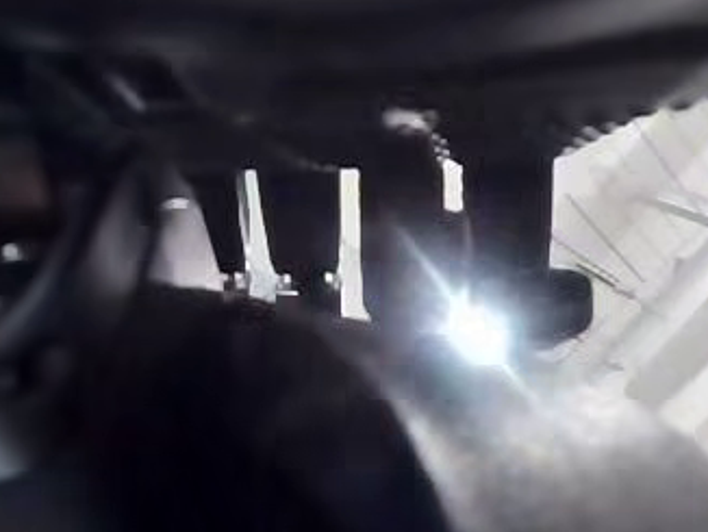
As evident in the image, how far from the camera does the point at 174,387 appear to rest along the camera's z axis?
6.0 centimetres

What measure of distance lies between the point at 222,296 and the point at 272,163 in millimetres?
16

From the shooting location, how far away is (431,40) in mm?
57

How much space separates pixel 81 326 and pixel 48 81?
0.021 metres

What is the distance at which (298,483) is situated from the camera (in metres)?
0.059

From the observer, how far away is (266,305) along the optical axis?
0.071 metres

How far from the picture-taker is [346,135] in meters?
0.069

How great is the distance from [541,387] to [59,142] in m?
0.048

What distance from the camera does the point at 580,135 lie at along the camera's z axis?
7.5cm

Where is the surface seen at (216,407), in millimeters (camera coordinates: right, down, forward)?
(-14, 14, 64)

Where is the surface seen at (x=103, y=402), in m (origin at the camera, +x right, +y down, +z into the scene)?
(-0.021, 0.011, 0.052)

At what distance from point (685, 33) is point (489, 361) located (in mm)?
33

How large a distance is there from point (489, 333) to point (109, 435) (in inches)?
2.66

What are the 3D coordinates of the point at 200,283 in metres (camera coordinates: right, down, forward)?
(-0.016, 0.002, 0.066)

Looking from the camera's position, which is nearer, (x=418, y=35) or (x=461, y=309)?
(x=418, y=35)

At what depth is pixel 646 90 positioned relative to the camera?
0.065m

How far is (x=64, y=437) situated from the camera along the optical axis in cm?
4.9

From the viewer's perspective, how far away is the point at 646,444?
58 mm

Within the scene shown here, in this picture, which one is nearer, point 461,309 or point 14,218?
point 14,218

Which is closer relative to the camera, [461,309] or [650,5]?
[650,5]
